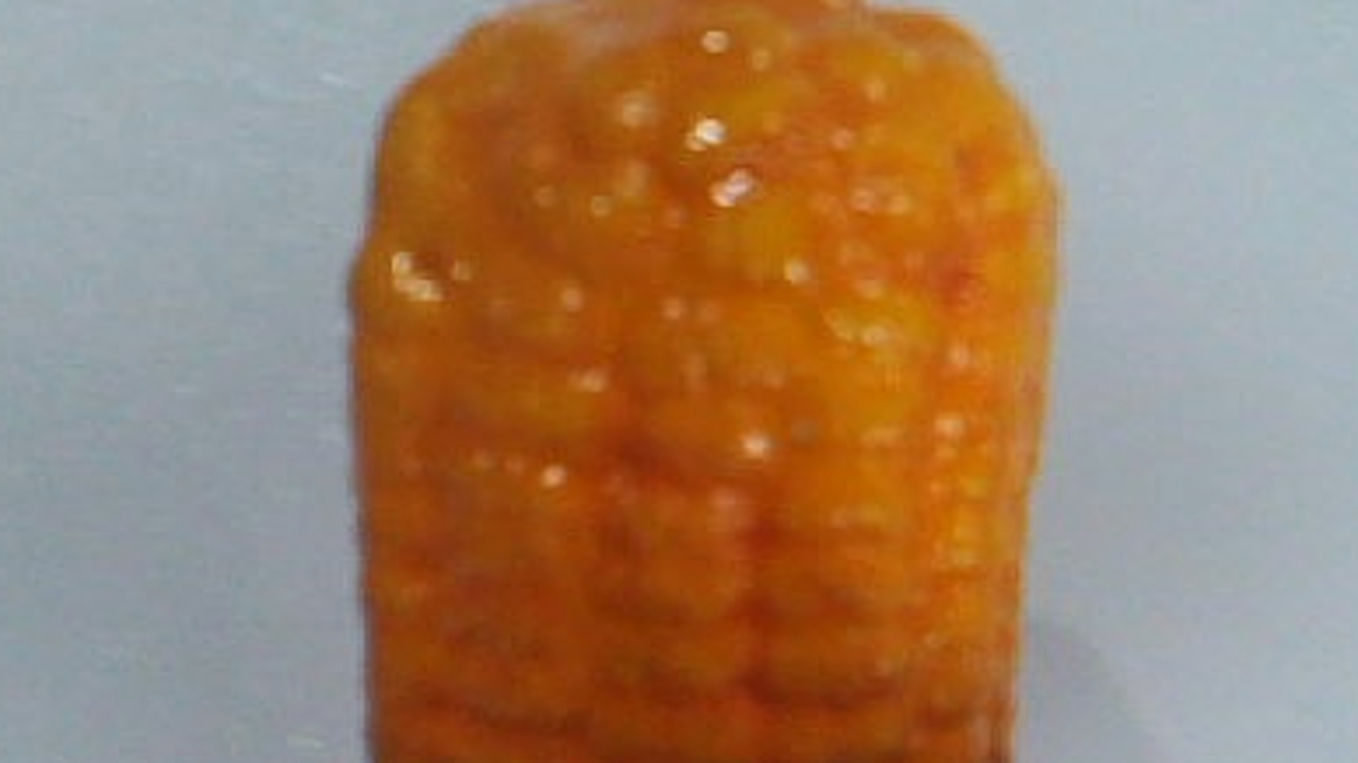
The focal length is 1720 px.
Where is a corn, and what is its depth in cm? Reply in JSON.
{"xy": [705, 267], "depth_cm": 9.0}
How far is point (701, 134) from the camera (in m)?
0.090
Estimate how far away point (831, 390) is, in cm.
9.1
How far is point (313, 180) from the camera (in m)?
0.198
